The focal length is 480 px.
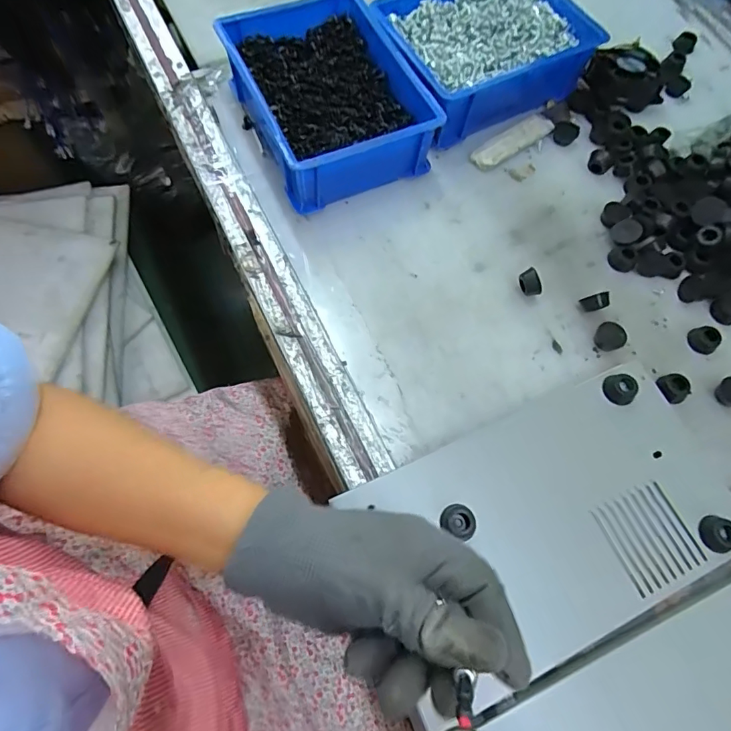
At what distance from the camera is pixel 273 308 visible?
0.409m

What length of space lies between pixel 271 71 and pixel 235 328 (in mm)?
1042

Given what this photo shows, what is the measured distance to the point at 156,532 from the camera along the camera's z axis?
0.268 meters

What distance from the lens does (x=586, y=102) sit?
0.518m

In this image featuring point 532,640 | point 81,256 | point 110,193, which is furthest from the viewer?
point 110,193

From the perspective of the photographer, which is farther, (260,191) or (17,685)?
(260,191)

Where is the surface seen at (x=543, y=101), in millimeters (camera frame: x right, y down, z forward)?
(186, -277, 506)

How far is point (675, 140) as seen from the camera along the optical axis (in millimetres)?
471

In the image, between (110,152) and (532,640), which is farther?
(110,152)

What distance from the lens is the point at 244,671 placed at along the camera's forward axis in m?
0.390

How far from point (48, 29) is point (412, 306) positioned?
0.972 metres

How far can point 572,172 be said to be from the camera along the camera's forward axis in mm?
485

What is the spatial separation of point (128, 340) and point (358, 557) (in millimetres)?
953

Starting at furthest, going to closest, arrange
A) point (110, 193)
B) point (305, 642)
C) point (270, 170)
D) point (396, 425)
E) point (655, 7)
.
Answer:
1. point (110, 193)
2. point (655, 7)
3. point (270, 170)
4. point (305, 642)
5. point (396, 425)

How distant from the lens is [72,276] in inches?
40.28

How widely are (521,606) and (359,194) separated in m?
0.371

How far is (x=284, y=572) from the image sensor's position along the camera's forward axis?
23.6cm

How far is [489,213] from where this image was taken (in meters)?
0.459

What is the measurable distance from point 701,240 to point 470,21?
1.030 ft

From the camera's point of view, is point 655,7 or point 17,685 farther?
point 655,7

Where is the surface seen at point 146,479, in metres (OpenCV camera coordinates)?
(-0.118, 0.062, 0.260)

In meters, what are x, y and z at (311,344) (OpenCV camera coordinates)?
(-0.044, -0.017, 0.397)

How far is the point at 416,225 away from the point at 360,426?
0.657ft
